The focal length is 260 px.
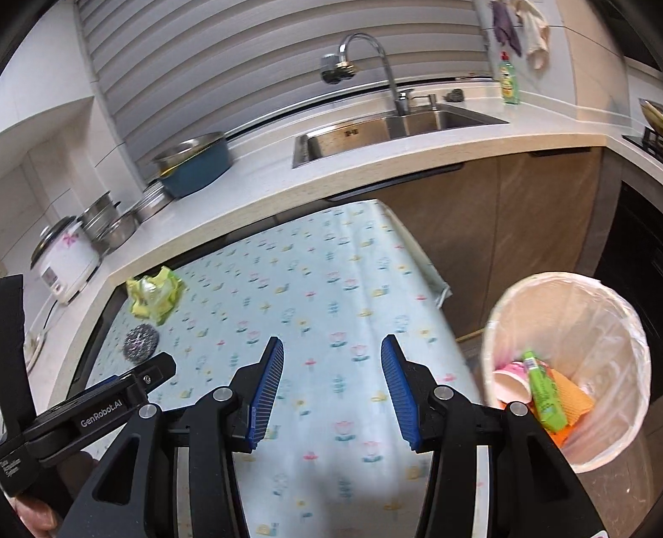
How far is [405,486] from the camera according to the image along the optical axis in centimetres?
13.9

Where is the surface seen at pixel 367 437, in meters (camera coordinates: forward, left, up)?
(0.181, -0.029, -0.136)

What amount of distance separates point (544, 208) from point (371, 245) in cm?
58.8

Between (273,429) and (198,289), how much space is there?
0.311 m

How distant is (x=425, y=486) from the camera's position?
135 mm

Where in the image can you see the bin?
[627,333]

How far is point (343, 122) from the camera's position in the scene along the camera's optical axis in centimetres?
85.6

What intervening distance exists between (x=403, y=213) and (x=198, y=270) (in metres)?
0.439

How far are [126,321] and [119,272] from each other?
0.152m

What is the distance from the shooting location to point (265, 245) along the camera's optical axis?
464 mm

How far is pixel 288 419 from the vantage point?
8.35 inches

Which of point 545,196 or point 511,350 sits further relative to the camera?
point 545,196

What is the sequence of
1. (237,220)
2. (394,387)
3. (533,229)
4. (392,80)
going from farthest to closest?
(392,80), (533,229), (237,220), (394,387)

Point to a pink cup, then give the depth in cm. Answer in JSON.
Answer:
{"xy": [515, 382], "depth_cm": 29.2}

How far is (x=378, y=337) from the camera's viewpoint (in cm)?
25.2

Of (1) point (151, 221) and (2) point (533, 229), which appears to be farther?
(1) point (151, 221)

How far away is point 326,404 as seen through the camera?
0.214 metres

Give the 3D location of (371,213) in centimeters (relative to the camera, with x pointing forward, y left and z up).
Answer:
(43.3, -6.7, 9.3)

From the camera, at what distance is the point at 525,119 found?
0.502m
